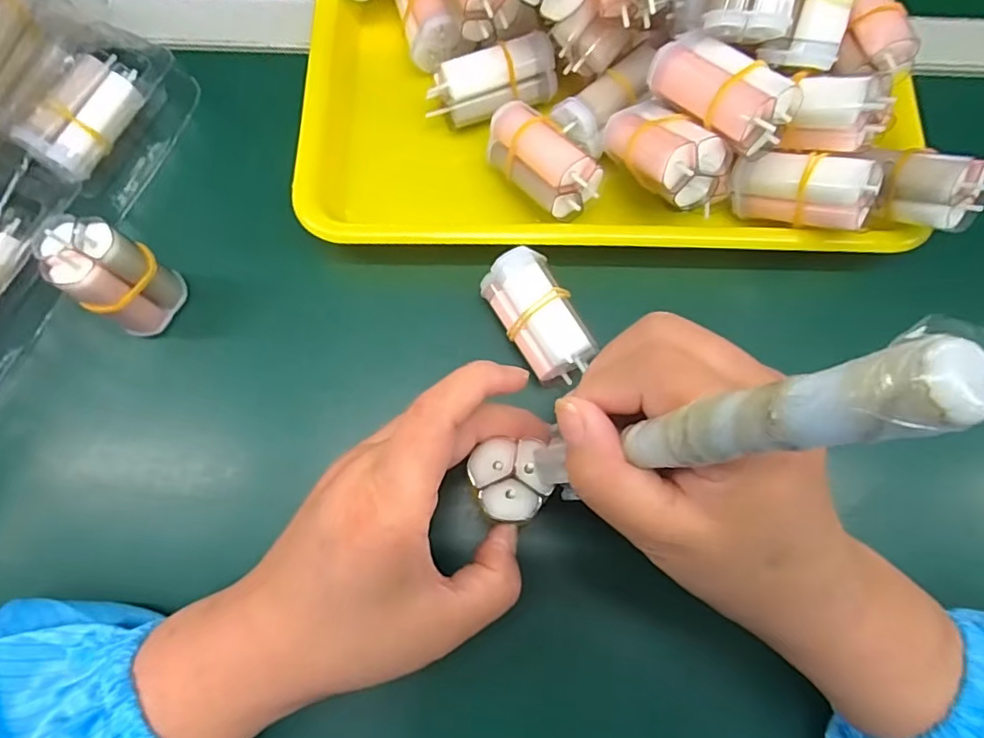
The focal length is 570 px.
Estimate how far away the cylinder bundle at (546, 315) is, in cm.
29.6
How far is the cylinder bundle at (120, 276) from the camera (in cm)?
28.2
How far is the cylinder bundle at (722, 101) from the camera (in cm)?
27.3
